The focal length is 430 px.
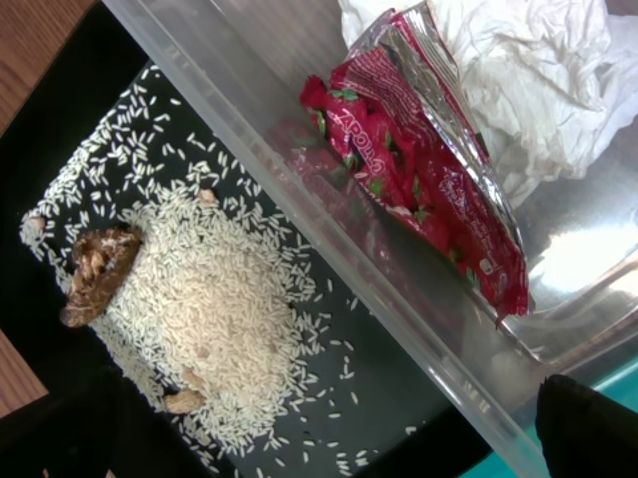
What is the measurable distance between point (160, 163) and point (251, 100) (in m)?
0.11

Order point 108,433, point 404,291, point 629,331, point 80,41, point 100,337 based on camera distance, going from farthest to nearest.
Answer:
point 100,337 → point 80,41 → point 629,331 → point 404,291 → point 108,433

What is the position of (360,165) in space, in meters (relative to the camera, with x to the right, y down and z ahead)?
(0.018, -0.032, 0.189)

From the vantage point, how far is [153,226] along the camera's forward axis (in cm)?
25.3

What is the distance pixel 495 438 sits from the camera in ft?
0.36

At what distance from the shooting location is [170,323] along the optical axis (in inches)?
10.04

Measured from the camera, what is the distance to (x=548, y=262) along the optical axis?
19.4 cm

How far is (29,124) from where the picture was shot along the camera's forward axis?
0.23 m

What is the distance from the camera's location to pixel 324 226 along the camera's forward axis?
124mm

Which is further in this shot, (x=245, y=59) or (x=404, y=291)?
(x=245, y=59)

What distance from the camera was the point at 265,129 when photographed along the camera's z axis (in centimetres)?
14.6

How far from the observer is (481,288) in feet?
0.50

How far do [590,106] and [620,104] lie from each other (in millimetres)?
15

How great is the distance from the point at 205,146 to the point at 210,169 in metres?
0.01

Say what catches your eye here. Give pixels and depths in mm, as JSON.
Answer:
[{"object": "crinkled red foil wrapper", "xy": [424, 186], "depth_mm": 164}]

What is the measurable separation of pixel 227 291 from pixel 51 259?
127 millimetres

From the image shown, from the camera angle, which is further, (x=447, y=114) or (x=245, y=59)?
(x=245, y=59)

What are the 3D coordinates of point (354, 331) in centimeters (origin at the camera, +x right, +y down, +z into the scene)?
(1.9, 4.8, 22.5)
